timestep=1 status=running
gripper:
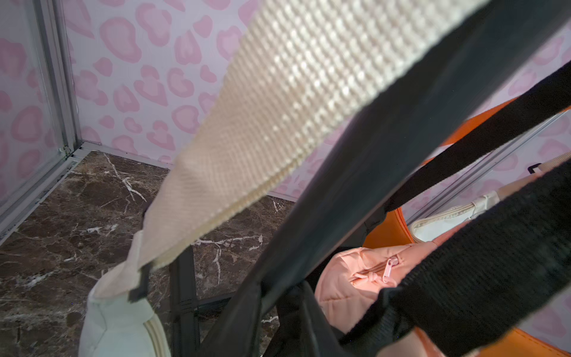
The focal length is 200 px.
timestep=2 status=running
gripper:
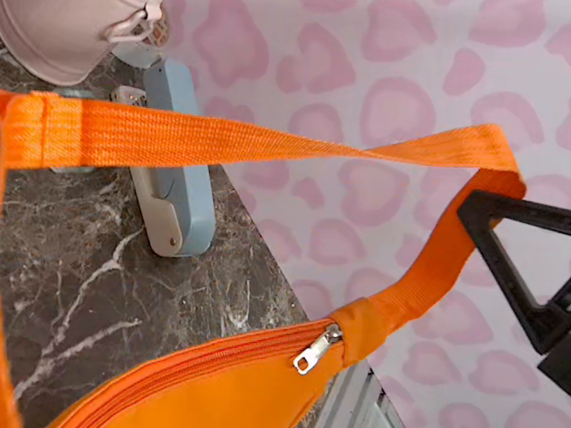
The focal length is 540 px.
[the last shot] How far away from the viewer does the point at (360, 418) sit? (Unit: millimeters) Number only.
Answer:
611
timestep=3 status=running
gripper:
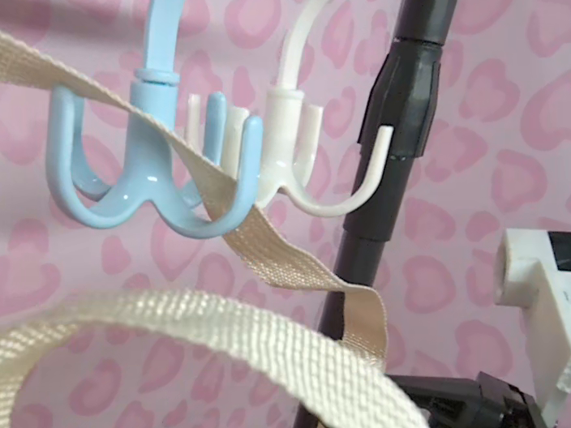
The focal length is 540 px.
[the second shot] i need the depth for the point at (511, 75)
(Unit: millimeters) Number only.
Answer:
530
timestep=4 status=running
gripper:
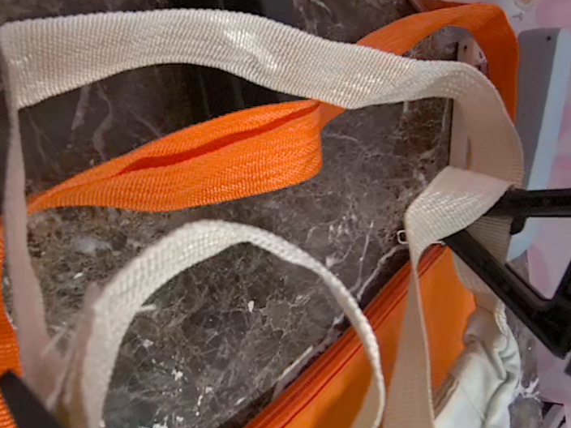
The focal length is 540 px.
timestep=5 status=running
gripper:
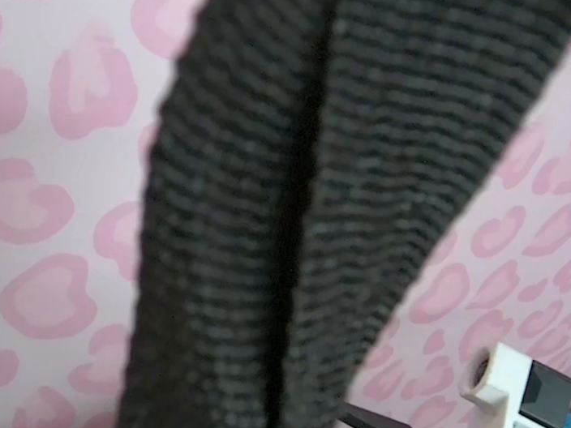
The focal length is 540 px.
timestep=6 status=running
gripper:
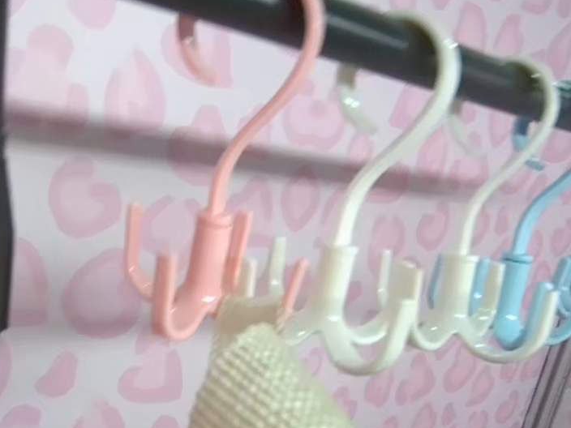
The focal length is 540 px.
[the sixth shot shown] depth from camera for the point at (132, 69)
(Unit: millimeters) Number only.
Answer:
404
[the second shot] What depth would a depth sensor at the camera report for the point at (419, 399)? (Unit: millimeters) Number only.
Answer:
666
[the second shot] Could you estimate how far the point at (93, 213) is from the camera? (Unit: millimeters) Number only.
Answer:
405
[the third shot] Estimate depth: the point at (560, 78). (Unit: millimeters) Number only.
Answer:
628
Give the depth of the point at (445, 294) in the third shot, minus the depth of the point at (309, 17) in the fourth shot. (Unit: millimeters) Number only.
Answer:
404
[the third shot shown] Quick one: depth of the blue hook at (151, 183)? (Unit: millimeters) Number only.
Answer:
176
